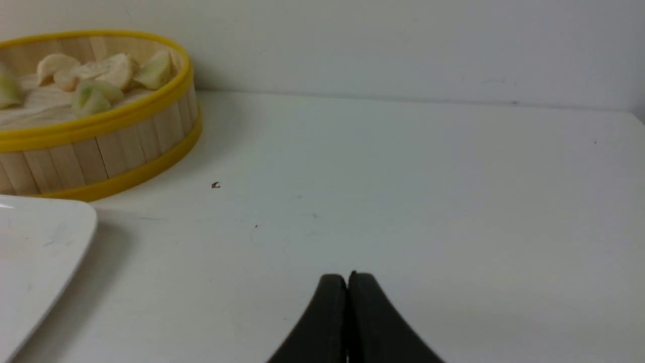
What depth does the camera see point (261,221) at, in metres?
0.374 metres

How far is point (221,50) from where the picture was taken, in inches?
21.8 inches

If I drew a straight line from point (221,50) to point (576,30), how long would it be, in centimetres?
40.2 centimetres

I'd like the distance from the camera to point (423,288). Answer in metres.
0.317 metres

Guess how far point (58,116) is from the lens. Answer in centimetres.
44.7 centimetres

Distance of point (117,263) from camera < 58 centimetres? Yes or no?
Yes

